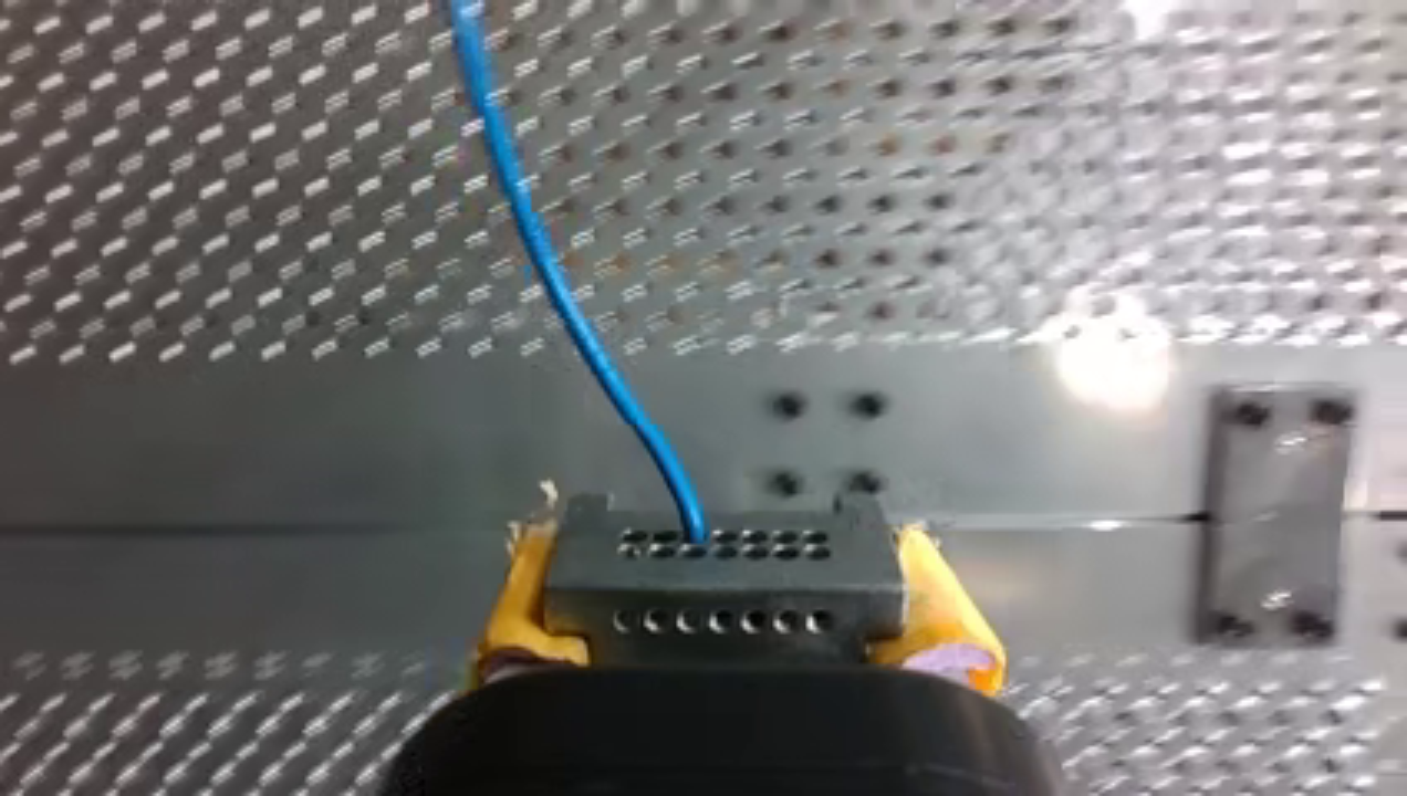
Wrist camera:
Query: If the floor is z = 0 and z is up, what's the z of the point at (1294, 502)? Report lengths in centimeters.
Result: Around 0.0 centimeters.
